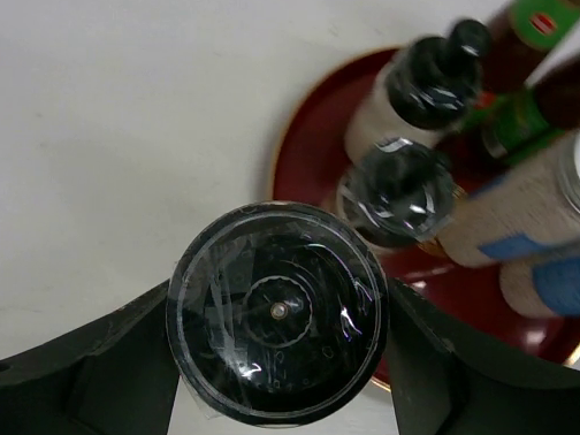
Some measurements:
What is the distance between the camera and the spot at 173,336?
=> 92 mm.
Depth to the spot at 432,32, please.
=> 434 mm.
What depth does the camera see the spot at 424,42 at?
=> 279 mm.
Between the spot at 432,32 and the spot at 392,106, what's the distance?
=> 191 mm.
The spot at 268,86 is how far from the spot at 173,336?
=> 321 mm.
Can you tell me whether the spot at 149,229 or the spot at 268,86 is closer to the camera?
=> The spot at 149,229.
Give an estimate of the distance between the spot at 424,42 and the spot at 2,36.
=> 314 mm.
i need the depth for the spot at 2,36
=> 352 mm.
